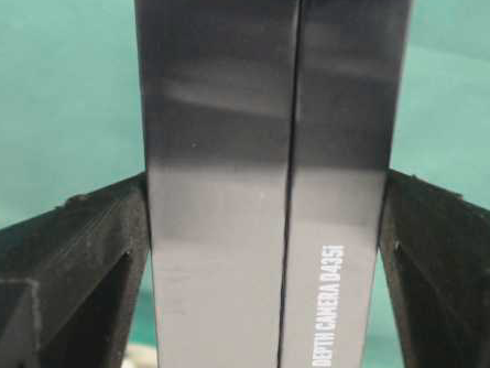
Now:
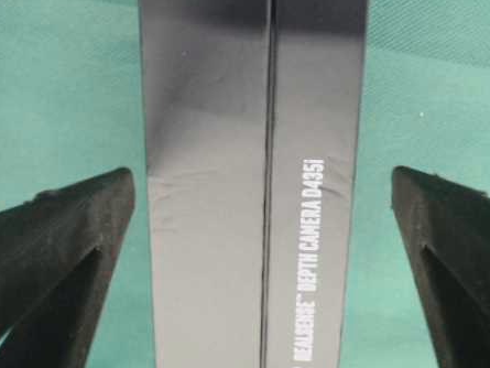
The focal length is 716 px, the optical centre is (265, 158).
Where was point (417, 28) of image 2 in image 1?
hidden
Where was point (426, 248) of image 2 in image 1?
on the gripper
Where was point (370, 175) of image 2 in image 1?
hidden
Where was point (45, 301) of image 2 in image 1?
on the gripper
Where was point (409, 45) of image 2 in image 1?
hidden
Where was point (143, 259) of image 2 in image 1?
hidden
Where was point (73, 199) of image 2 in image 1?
on the gripper
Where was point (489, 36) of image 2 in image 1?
hidden
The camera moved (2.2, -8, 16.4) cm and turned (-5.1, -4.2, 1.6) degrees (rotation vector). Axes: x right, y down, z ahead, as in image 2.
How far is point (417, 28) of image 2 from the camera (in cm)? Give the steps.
In image 1: hidden, so can't triangulate
Depth by eye ≈ 24.5 cm
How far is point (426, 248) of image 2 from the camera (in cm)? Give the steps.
In image 1: it moves with the camera, so can't triangulate
Depth by eye ≈ 14.3 cm
